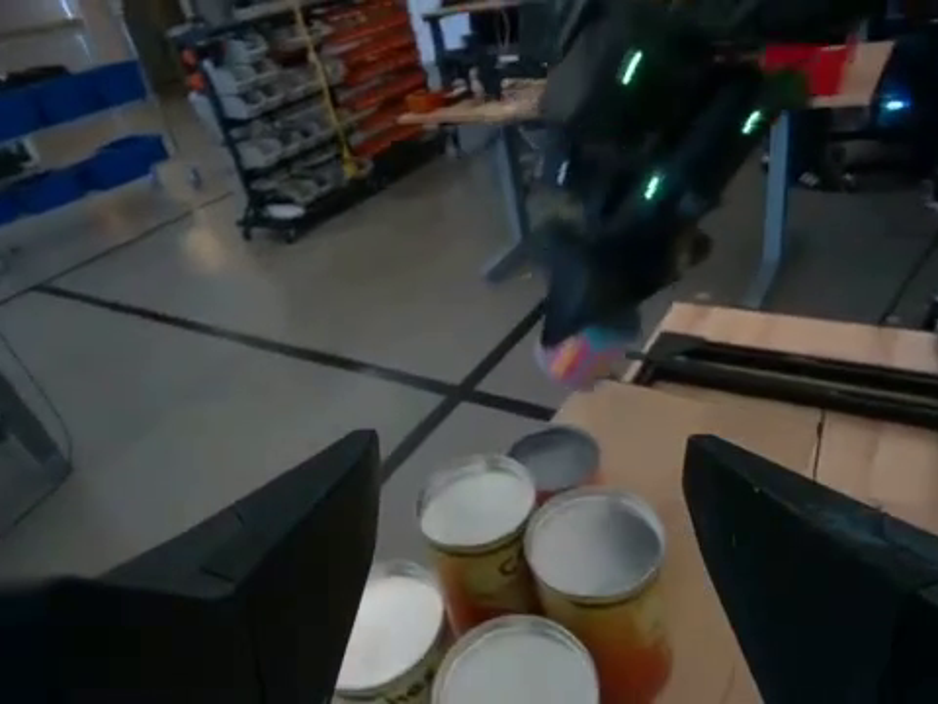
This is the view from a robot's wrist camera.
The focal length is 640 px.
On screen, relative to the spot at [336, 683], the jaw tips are higher.
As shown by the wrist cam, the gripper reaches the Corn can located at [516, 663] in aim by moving down.
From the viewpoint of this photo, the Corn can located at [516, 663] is 26.5 centimeters away.
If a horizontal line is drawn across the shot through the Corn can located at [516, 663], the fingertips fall above it.
